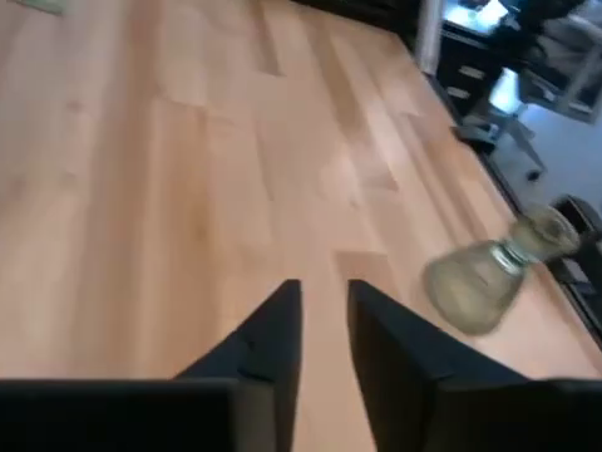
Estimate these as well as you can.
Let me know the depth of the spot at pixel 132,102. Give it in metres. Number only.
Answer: 0.333
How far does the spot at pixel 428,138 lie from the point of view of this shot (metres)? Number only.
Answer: 0.480
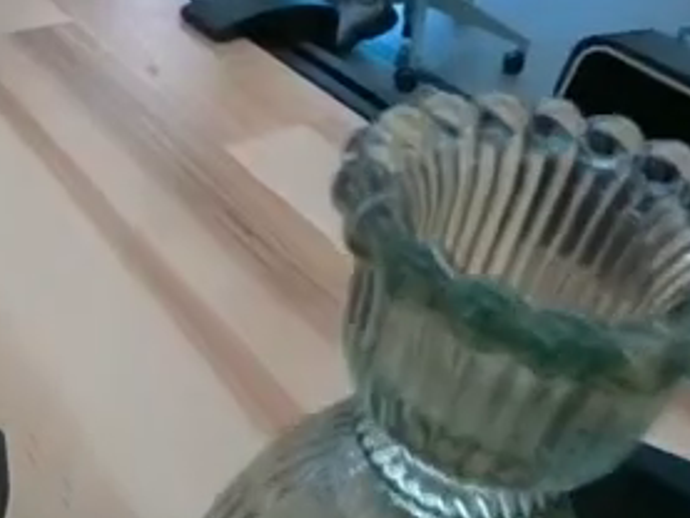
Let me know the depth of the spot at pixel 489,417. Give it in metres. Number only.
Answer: 0.073
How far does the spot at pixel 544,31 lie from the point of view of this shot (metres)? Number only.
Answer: 2.676
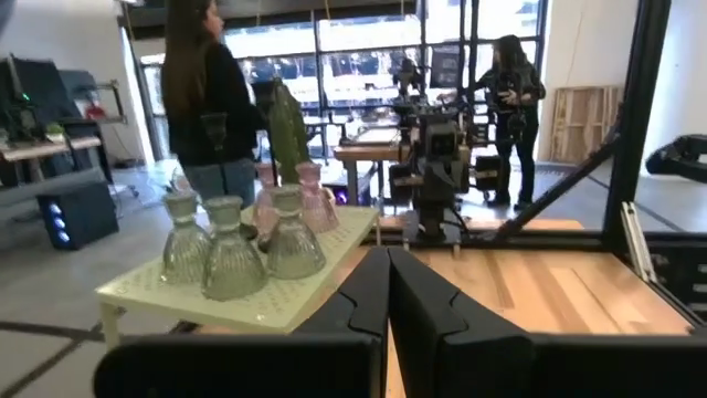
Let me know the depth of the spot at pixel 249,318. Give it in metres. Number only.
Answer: 0.327
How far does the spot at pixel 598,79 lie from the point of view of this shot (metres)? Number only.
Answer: 4.025
